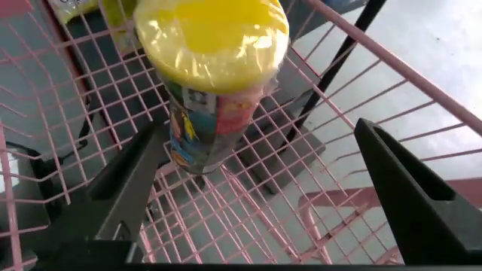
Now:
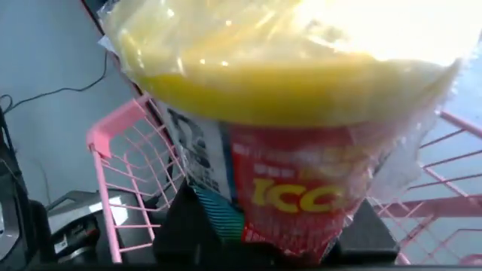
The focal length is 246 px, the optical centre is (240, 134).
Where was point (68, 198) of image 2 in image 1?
out of view
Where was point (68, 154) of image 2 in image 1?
out of view
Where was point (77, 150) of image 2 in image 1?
out of view
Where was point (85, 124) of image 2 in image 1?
out of view
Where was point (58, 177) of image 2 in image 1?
out of view
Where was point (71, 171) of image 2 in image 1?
out of view
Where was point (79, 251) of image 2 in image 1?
out of view
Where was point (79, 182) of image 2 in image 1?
out of view
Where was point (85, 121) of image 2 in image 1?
out of view
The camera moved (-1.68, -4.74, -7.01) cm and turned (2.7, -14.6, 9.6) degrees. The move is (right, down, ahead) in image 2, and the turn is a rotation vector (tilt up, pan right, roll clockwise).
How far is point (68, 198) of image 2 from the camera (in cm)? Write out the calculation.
Same point in image 1: out of view, so can't triangulate
Depth by eye ≈ 79.6 cm
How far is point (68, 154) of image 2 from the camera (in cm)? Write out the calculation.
Same point in image 1: out of view, so can't triangulate
Depth by eye ≈ 108.9 cm
